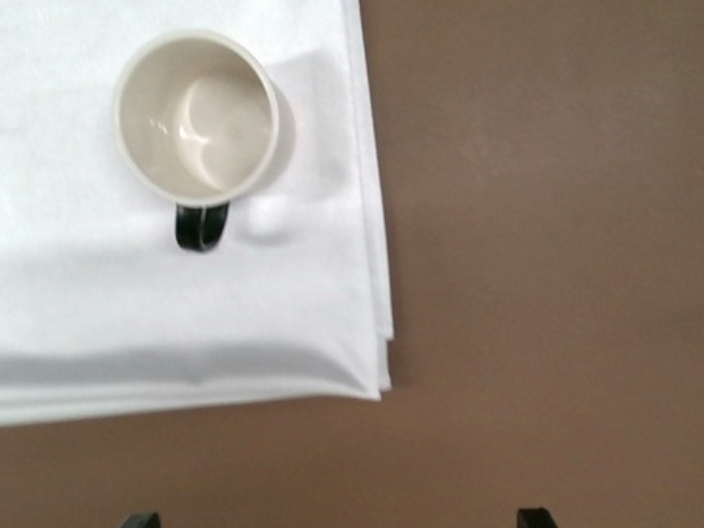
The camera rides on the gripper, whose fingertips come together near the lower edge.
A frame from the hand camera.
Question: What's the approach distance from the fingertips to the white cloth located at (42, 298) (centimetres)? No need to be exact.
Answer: Approximately 28 centimetres.

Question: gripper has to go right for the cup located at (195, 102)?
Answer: No.

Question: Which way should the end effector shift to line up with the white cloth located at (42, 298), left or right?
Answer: Left.

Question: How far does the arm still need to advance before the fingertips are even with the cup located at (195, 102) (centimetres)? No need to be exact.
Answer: Approximately 27 centimetres.

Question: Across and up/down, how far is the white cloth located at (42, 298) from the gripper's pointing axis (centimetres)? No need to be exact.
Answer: 23 centimetres to the left; 3 centimetres up.

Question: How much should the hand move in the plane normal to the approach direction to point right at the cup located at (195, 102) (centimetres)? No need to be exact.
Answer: 11 centimetres to the left; 17 centimetres up.

